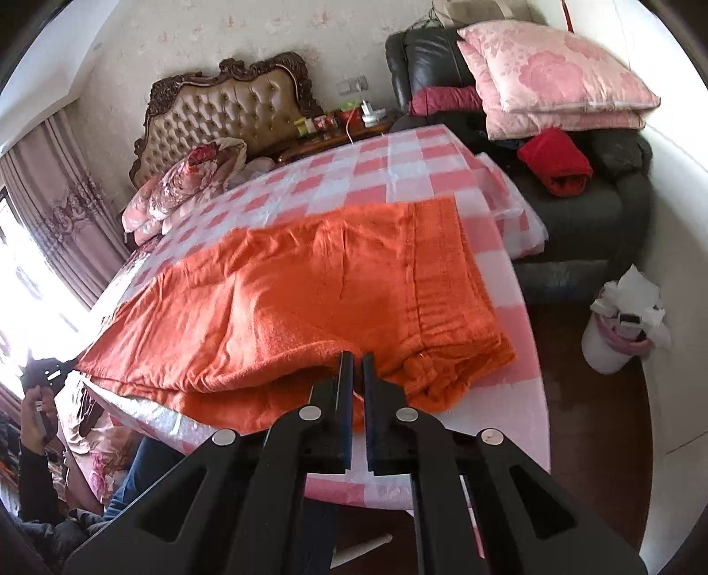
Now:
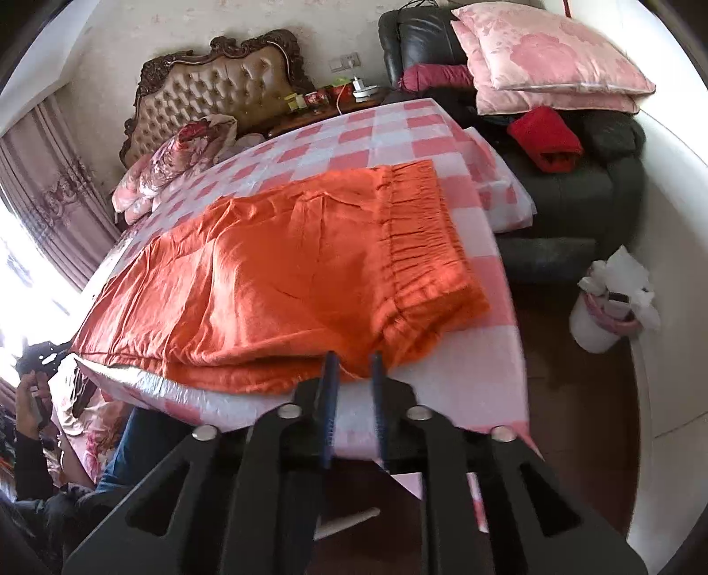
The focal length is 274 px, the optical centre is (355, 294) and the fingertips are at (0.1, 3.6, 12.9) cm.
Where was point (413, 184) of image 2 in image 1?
[435, 222]
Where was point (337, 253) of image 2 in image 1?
[361, 292]
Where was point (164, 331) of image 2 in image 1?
[181, 362]
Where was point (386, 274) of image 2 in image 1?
[411, 315]
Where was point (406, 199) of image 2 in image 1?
[429, 238]
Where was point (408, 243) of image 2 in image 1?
[433, 286]
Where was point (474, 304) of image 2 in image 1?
[502, 355]
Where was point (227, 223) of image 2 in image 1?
[246, 255]
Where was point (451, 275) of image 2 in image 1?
[478, 323]
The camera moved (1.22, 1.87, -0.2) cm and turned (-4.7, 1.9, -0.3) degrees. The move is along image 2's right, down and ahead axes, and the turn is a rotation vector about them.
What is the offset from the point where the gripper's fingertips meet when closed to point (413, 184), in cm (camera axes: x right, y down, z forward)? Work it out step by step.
Match in image 1: (435, 222)
Lens distortion: too large to triangulate
Depth by eye ≈ 20.4 cm
Right of the camera ≈ 4.7 cm
Down from the camera ≈ -8.9 cm
From the fingertips = (right, down, depth) − fingertips = (4.7, -8.9, 20.4) − (0.1, 3.6, 12.9) = (4.6, -12.5, 7.5) cm
Is that point where the fingertips would close? no
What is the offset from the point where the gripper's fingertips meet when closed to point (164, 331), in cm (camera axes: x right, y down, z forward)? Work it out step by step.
Match in image 1: (181, 362)
Lens distortion: too large to triangulate
Depth by eye ≈ 20.8 cm
Right of the camera ≈ -17.8 cm
Down from the camera ≈ 3.4 cm
From the fingertips = (right, down, depth) − fingertips = (-17.8, 3.4, 20.8) − (0.1, 3.6, 12.9) = (-17.9, -0.2, 7.9) cm
Is that point where the fingertips would close? no
